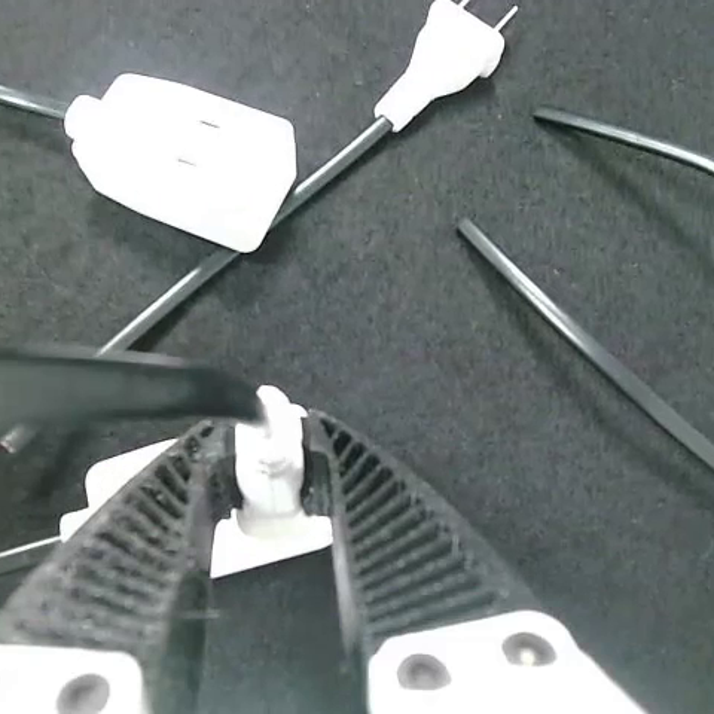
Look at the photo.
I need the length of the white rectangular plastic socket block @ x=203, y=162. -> 5.7 cm
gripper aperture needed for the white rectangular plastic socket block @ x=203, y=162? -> 3.3 cm
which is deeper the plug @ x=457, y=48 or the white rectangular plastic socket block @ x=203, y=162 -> the plug
